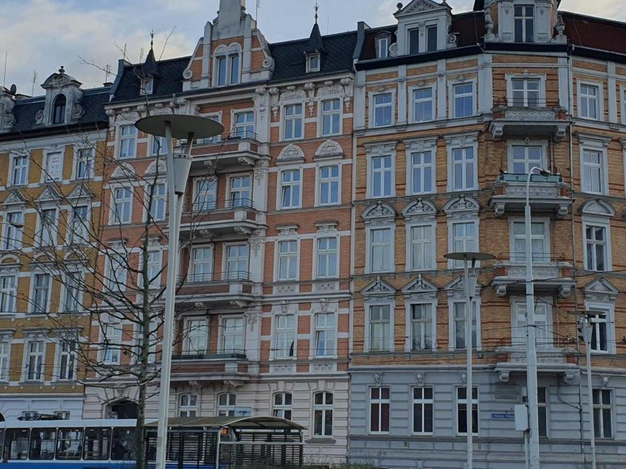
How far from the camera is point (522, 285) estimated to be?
136ft

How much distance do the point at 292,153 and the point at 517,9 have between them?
1183 centimetres

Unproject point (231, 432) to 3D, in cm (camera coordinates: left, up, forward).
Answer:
(256, -628, 3429)

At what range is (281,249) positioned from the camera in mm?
47358

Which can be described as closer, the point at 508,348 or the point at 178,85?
the point at 508,348

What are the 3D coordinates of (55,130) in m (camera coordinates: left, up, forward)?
(13.31, 5.42, 55.12)

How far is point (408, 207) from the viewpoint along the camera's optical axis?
44.5 m

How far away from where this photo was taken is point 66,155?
5492 centimetres

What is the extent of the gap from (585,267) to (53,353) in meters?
26.5

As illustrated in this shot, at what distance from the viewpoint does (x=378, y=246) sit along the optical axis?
4516 cm

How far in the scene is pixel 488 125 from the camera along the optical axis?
43.2 metres

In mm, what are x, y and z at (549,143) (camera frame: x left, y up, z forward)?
(-9780, 3742, 43198)

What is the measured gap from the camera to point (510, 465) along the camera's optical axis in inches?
1612

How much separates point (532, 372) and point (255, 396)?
15292mm

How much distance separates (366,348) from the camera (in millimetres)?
44712

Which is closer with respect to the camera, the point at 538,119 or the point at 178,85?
the point at 538,119

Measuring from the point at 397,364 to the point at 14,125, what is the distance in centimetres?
2649

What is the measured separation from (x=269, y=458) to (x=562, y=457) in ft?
39.8

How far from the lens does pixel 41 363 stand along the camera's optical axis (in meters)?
53.5

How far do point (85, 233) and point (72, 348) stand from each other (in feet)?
92.5
